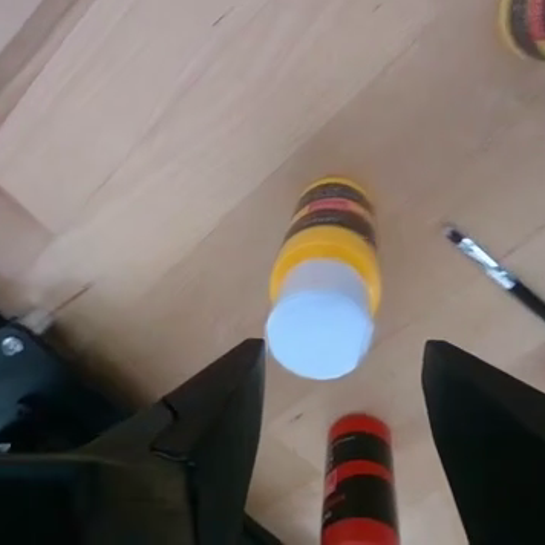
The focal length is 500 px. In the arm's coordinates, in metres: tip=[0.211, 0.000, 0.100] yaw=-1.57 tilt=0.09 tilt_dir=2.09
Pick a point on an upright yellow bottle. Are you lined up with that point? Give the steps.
Upright yellow bottle: at (325, 262)
Spot straight below the gripper: (342, 326)
Error right in the image ≈ -0.005 m
Error up in the image ≈ 0.011 m
Image right, in the arm's axes = (cos(yaw), sin(yaw)) = (cos(-1.57), sin(-1.57)) = (0.001, -1.000)
Image up, in the arm's axes = (-sin(yaw), cos(yaw)) = (1.000, 0.001)
Move = error right × image right + error up × image up = -0.005 × (0.001, -1.000) + 0.011 × (1.000, 0.001) = (0.011, 0.005) m
New position = tip + move = (0.211, 0.000) + (0.011, 0.005) = (0.222, 0.005) m
Distance to move = √(0.011² + 0.005²) = 0.012 m
Lined up (within 0.02 m)? 0.012 < 0.02, so yes
